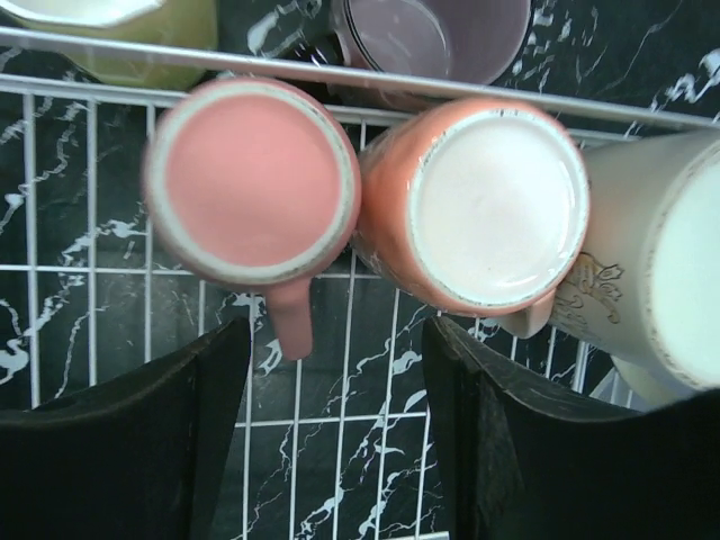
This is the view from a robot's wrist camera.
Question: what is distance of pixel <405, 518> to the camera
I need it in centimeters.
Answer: It's about 32.3cm away.

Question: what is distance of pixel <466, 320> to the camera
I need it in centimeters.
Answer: It's about 30.9cm away.

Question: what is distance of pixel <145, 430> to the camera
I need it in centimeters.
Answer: It's about 8.4cm away.

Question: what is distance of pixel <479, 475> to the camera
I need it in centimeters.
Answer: It's about 9.7cm away.

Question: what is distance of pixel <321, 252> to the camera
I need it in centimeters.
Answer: It's about 13.5cm away.

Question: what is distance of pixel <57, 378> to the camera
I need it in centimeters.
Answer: It's about 25.9cm away.

